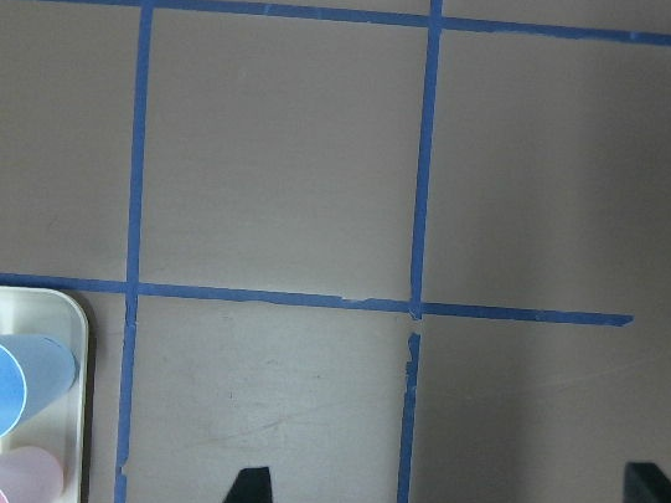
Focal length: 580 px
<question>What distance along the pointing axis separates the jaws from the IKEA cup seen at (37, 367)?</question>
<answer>About 0.26 m.</answer>
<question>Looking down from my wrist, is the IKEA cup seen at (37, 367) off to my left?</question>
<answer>Yes.</answer>
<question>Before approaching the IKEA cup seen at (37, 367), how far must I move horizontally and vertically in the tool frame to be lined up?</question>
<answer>0.28 m left, 0.04 m down.</answer>
